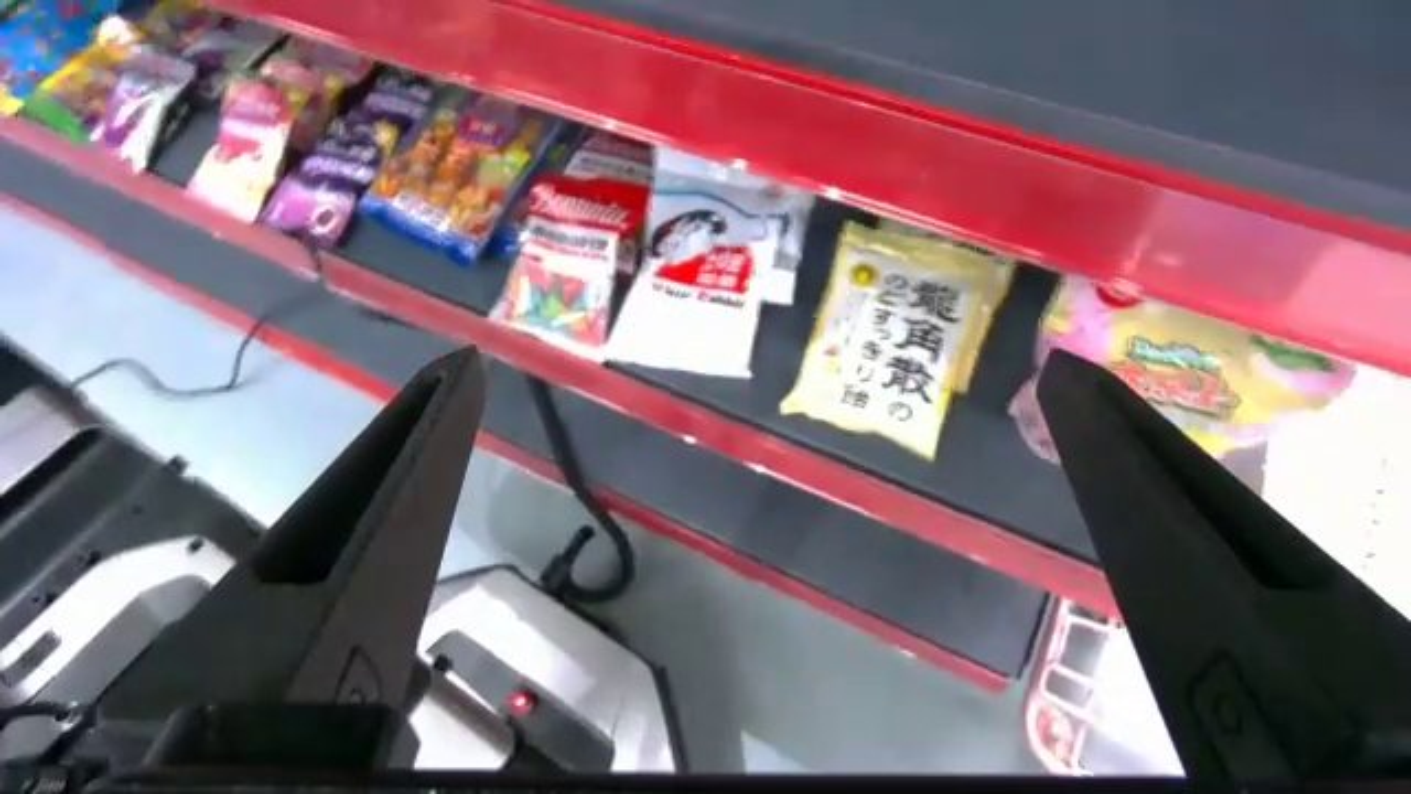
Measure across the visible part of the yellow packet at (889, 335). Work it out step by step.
Physical span ≈ 14.0 cm
Endpoints: (821, 312), (973, 365)
Span in pixels = √((973 − 821)² + (365 − 312)²) = 161 px
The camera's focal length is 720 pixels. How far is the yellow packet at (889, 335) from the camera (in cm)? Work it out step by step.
Distance = focal length × physical span / span in pixels = 720 × 14.0 / 161 = 62.6 cm
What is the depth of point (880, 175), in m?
0.239
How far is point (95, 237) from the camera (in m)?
1.396
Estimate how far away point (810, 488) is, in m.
0.636
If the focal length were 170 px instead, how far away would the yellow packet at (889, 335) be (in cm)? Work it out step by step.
Distance = focal length × physical span / span in pixels = 170 × 14.0 / 161 = 14.8 cm
